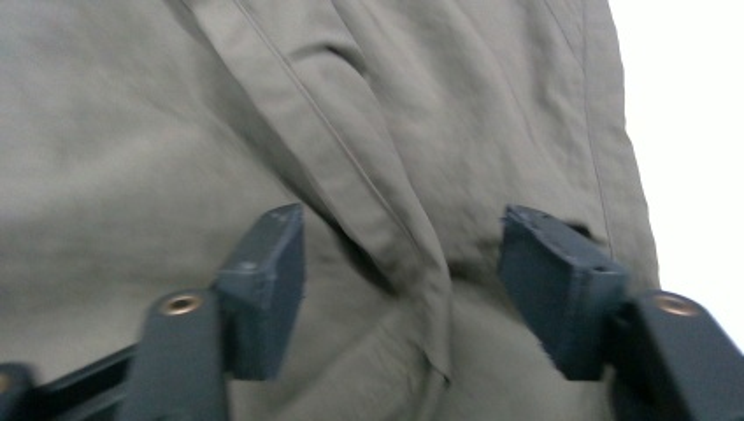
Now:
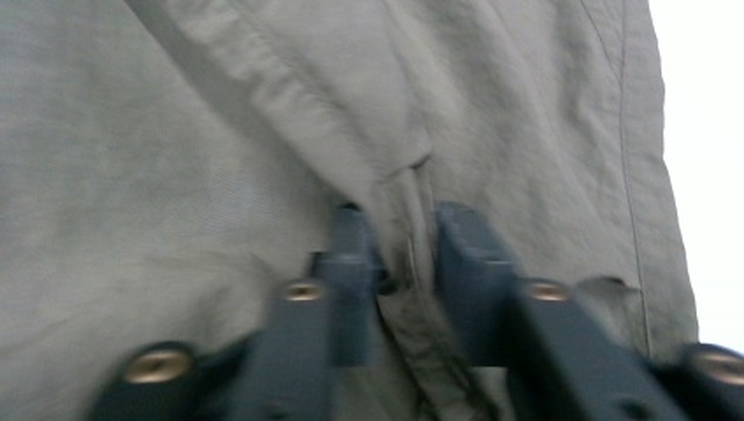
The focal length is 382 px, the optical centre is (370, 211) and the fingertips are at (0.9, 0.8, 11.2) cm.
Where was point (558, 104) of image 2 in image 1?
[530, 91]
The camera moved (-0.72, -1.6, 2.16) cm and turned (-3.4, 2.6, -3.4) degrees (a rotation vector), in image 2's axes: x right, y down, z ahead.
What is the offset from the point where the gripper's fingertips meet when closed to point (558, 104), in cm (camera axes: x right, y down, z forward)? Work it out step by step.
Match in image 1: (530, 91)
Lens distortion: small
Corrected for the turn = (530, 91) rotated by (3.4, -2.6, 3.4) degrees = (520, 77)
Disparity in x = 520 − 558 = -38 px
Pixels from centre = 520 − 370 = 150 px
Depth = (focal length × move right − pixels from centre × move ahead) ÷ disparity = (382 × (-0.72) − 150 × 2.16) ÷ (-38) = (-275.04 − 324) ÷ (-38) = -599.04 ÷ (-38) = 15.8 cm
Right of the camera = (x − centre x) × depth ÷ focal length = (558 − 370) × 15.8 ÷ 382 = 7.8 cm
Down from the camera = (y − centre y) × depth ÷ focal length = (104 − 211) × 15.8 ÷ 382 = -4.4 cm
From the fingertips = (right, down, depth) − fingertips = (7.8, -4.4, 15.8) − (0.9, 0.8, 11.2) = (6.9, -5.2, 4.6) cm
Between the fingers? no
